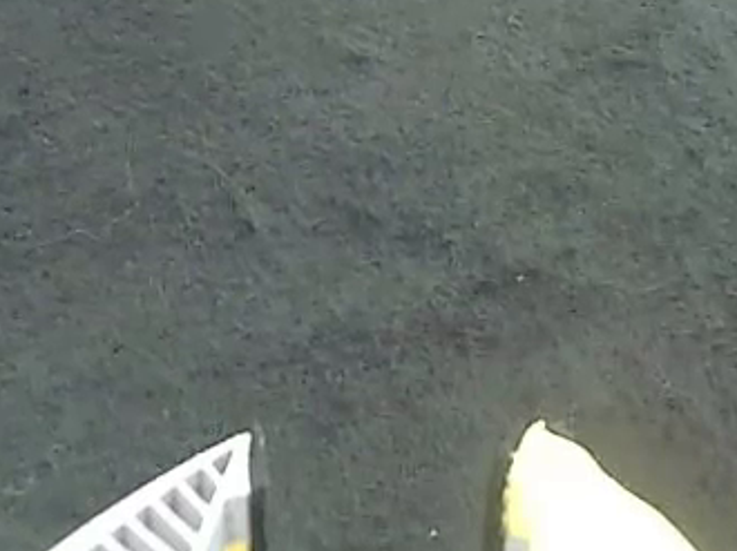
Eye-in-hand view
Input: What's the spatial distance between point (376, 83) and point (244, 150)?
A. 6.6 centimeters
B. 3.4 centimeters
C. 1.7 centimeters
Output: B
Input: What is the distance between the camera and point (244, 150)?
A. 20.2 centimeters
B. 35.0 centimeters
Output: A
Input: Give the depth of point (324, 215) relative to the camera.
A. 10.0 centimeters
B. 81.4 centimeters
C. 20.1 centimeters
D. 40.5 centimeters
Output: C
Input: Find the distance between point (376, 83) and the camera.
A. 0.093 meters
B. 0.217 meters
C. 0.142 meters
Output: B
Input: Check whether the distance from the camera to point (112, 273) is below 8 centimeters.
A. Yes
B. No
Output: B
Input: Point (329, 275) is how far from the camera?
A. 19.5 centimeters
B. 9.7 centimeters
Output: A
